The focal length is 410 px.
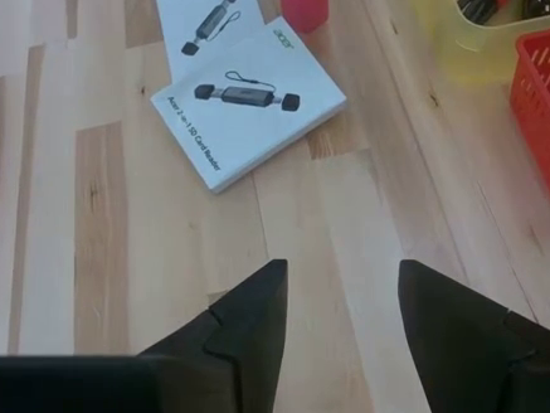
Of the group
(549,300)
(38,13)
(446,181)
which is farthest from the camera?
(38,13)

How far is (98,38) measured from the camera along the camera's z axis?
372 mm

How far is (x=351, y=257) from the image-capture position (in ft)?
0.879

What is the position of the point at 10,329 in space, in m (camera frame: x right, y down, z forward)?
(-0.174, 0.081, 0.283)

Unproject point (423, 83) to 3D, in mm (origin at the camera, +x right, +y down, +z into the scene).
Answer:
(116, -96, 310)

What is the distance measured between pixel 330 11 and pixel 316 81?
10.0 centimetres

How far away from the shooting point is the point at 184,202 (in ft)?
0.984

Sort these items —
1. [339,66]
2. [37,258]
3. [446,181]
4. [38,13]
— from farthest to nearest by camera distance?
[38,13] > [339,66] > [37,258] > [446,181]

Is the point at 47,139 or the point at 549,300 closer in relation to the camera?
the point at 549,300

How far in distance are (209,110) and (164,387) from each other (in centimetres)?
27.4

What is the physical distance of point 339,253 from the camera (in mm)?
270

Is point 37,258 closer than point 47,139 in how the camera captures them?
Yes

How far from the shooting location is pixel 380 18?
341 millimetres

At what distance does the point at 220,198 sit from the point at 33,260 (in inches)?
5.42

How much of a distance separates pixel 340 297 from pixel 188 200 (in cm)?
12.8

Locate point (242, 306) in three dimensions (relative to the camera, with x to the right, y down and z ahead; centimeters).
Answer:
(-0.6, 1.9, 7.7)

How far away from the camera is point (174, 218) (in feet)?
0.972

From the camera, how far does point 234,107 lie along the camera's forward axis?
29.3 cm

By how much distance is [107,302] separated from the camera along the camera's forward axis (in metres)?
0.280

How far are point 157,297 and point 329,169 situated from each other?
0.146 meters

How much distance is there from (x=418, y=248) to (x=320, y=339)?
3.41 inches

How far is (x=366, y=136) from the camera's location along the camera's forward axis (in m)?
0.300

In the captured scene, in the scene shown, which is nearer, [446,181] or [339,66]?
[446,181]
